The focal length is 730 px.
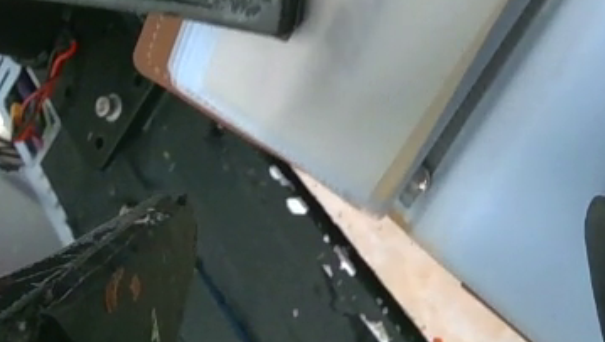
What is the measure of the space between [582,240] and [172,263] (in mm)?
81

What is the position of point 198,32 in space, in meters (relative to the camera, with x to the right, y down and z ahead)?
(-0.024, -0.032, 0.173)

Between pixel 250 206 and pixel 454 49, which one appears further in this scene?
pixel 250 206

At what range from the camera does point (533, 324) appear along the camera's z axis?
0.155 m

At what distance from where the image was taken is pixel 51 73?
15.90 inches

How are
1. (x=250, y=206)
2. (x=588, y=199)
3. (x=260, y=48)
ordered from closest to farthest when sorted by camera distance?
(x=588, y=199) < (x=260, y=48) < (x=250, y=206)

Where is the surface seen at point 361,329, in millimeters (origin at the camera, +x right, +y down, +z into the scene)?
(23, 60, 284)

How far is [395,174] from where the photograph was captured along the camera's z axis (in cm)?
16.3

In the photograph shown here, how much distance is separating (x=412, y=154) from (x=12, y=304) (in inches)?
3.51

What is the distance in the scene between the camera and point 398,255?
275 millimetres

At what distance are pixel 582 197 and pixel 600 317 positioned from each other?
0.024 metres

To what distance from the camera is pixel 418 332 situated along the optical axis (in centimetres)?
26.8

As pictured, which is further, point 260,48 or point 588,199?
point 260,48

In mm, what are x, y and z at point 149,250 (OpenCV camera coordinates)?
(-25, 13, 127)

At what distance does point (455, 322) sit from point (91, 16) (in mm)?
247

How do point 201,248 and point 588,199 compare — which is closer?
point 588,199

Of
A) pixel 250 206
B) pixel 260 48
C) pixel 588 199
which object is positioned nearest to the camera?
pixel 588 199

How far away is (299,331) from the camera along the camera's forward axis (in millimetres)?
303

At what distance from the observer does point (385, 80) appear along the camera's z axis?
0.156m

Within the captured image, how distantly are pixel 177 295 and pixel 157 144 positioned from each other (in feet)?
0.740

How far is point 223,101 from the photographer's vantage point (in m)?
0.177

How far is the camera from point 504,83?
0.148 metres

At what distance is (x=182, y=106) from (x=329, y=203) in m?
0.097
